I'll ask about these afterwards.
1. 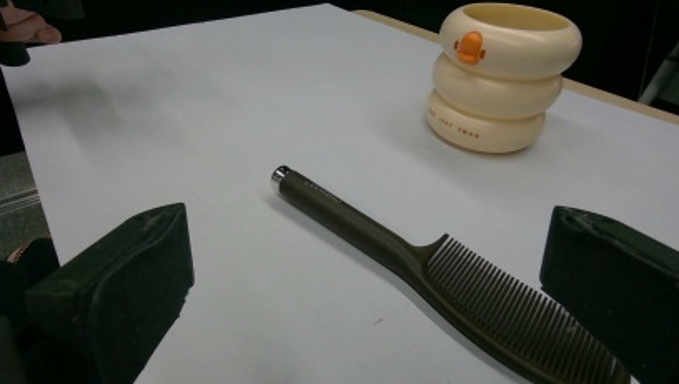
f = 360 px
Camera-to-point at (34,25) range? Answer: about 31.0 cm
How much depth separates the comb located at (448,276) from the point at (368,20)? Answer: about 40.6 cm
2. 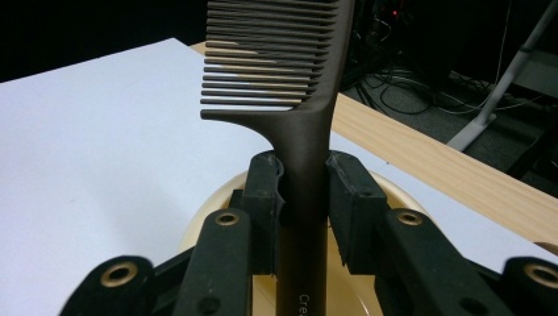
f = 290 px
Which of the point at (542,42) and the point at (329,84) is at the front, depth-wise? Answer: the point at (329,84)
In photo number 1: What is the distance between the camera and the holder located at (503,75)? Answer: about 26.1 cm
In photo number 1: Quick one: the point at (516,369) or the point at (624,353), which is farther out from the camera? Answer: the point at (516,369)
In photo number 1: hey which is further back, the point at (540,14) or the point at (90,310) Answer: the point at (540,14)
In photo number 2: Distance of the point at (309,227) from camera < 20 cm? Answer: yes
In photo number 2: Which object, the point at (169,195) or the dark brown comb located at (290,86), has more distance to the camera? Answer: the point at (169,195)
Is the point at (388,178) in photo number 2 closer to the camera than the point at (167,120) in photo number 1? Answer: yes
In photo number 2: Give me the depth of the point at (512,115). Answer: about 149.4 cm
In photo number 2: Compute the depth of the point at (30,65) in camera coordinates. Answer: about 56.9 cm
